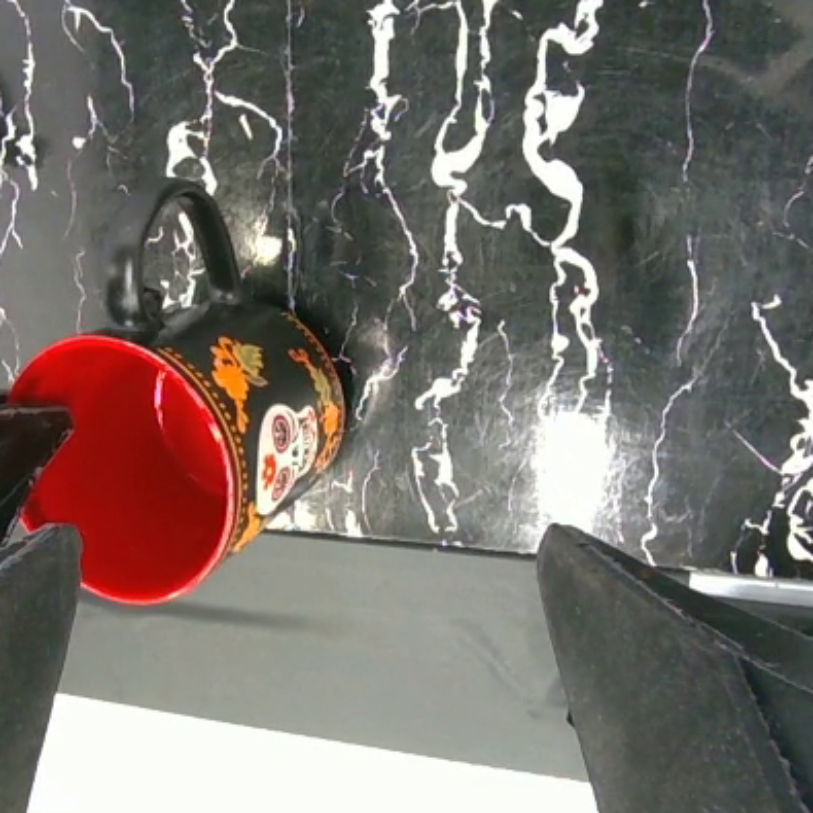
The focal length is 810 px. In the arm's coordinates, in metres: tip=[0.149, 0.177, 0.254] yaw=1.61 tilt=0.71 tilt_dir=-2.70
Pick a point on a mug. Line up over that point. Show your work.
Mug: at (206, 410)
Spot straight below the gripper: (483, 371)
Gap right in the picture ≈ -0.077 m
Gap up in the picture ≈ 0.001 m
Picture right, in the arm's axes = (cos(yaw), sin(yaw)) = (cos(1.61), sin(1.61)) = (-0.039, 0.999)
Picture up, in the arm's axes = (-sin(yaw), cos(yaw)) = (-0.999, -0.039)
Move = gap right * picture right + gap up * picture up = -0.077 * (-0.039, 0.999) + 0.001 * (-0.999, -0.039) = (0.002, -0.077) m
New position = tip + move = (0.149, 0.177) + (0.002, -0.077) = (0.151, 0.100) m
Distance to move = sqrt(0.002^2 + (-0.077)^2) = 0.077 m
Lined up before moving (within 0.02 m)? 0.077 >= 0.02, so no
